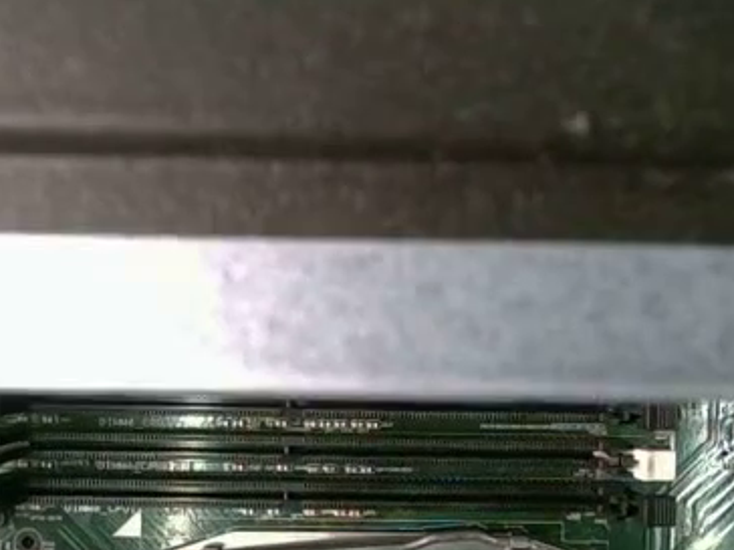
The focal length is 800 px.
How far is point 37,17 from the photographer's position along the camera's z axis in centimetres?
3.4

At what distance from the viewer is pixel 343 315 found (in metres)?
0.03

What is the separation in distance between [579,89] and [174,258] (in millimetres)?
18

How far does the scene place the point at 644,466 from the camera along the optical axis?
0.533ft

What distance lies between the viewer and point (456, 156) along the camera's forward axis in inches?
1.32

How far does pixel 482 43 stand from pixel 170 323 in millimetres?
17

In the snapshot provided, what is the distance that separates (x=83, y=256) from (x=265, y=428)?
153 millimetres

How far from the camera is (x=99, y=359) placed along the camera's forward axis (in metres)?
0.04

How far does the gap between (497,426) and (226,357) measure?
0.15m

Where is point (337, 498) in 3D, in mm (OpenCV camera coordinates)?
(-7, 51, 181)

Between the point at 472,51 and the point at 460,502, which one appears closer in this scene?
the point at 472,51

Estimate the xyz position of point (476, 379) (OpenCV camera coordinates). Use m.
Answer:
(0.005, 0.004, 0.034)

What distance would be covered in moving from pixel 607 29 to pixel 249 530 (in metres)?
0.17

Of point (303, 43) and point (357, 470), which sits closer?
point (303, 43)

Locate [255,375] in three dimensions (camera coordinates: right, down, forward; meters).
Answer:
(-0.005, 0.004, 0.034)

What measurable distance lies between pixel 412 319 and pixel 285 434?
6.07 inches

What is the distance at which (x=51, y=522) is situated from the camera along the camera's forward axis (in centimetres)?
18.6

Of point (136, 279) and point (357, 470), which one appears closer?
point (136, 279)

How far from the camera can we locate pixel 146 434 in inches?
7.27

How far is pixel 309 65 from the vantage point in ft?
0.11

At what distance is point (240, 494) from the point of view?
0.18 metres
